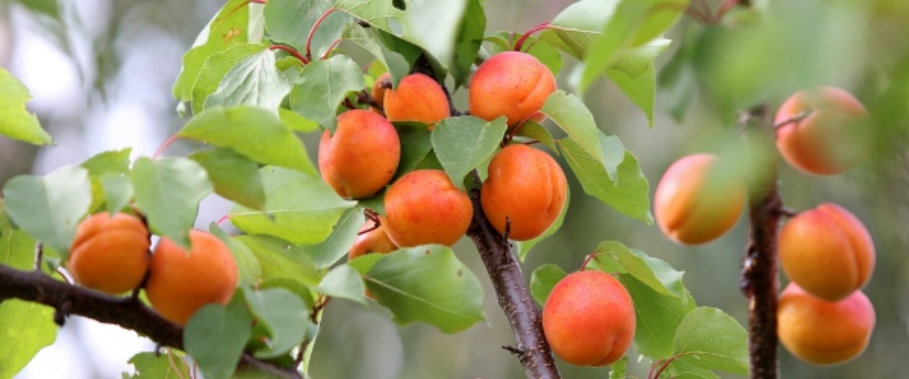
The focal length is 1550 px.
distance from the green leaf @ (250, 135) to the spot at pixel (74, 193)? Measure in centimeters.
9.1 centimeters

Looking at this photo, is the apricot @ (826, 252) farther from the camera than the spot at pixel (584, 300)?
no

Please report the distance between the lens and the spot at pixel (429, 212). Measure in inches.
36.7 inches

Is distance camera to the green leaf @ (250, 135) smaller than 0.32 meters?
no

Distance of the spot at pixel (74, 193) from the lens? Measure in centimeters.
74.7 centimeters

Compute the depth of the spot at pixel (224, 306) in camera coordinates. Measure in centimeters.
77.1 centimeters

